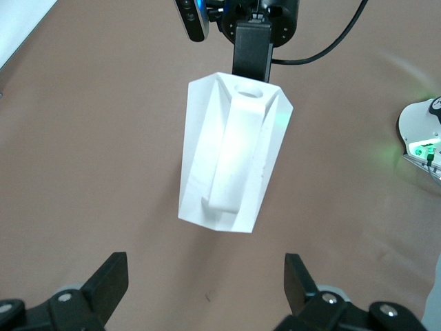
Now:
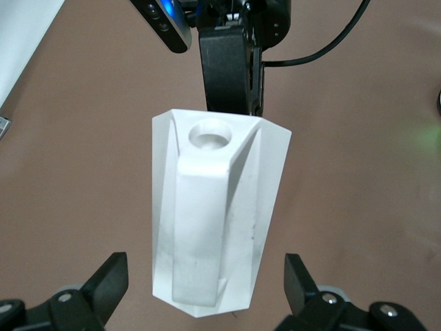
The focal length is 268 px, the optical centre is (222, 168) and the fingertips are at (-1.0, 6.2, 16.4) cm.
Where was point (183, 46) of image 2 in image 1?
[201, 36]
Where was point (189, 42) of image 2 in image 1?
[206, 34]
